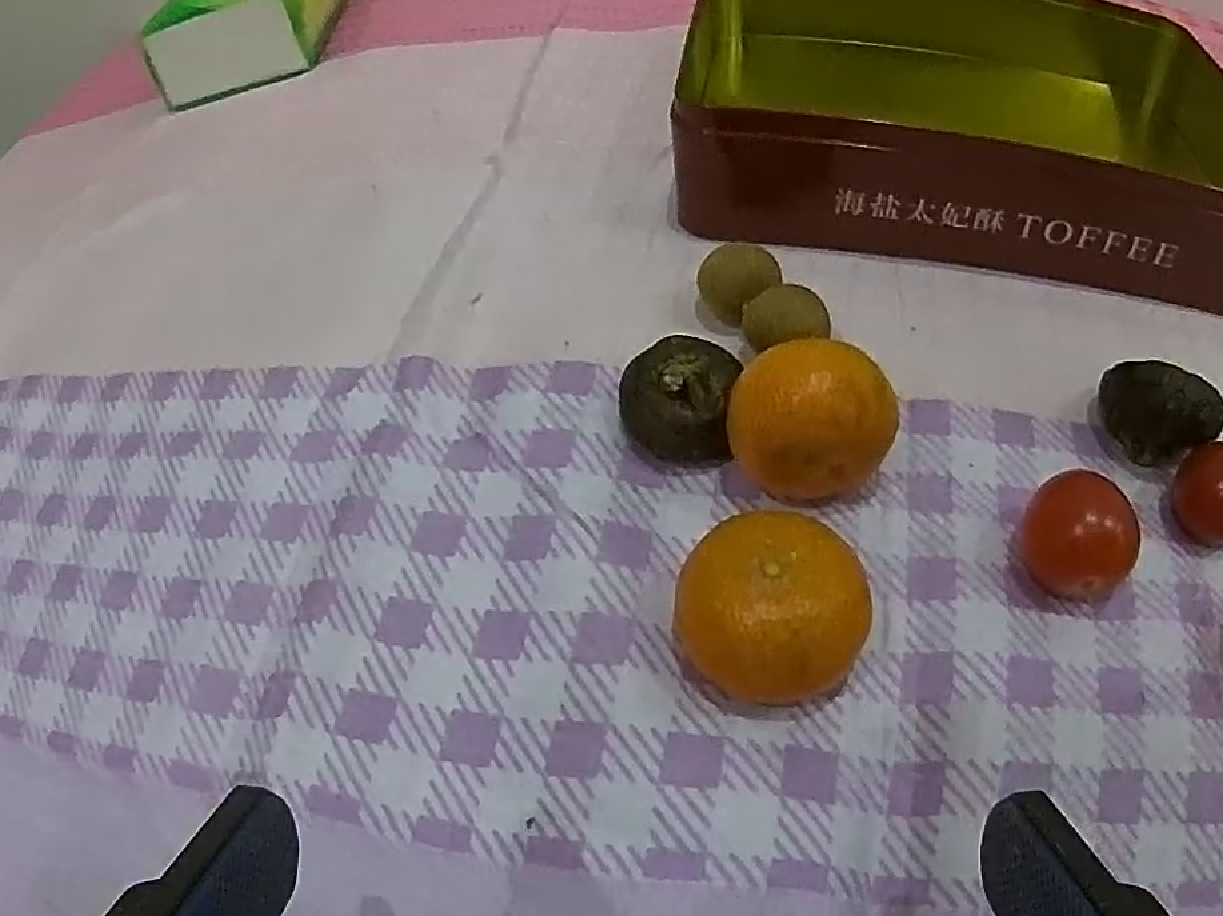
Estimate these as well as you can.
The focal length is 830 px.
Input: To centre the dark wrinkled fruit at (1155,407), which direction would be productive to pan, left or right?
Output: Right.
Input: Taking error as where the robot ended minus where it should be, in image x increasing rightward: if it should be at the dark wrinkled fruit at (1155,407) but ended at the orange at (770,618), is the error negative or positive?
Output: Negative.
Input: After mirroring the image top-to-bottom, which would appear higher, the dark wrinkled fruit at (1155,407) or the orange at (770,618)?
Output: The orange.
